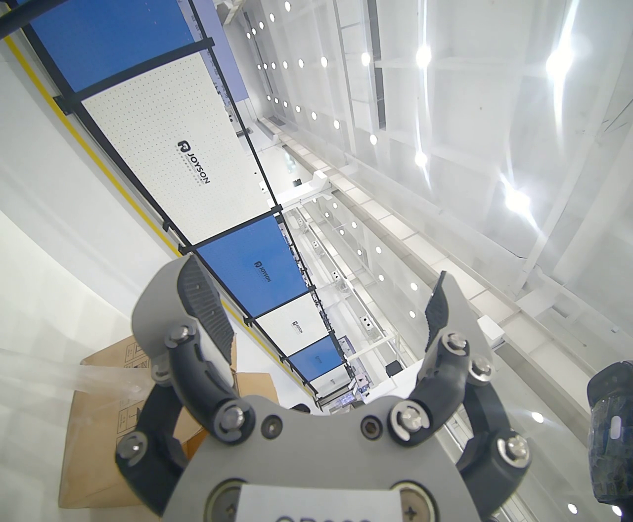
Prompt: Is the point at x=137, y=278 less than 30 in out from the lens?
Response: no

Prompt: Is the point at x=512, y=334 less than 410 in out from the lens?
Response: yes

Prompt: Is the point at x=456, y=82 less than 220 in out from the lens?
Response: yes

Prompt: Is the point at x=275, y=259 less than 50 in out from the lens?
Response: no

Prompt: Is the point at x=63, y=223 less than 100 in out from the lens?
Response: yes

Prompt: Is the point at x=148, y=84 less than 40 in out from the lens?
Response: no

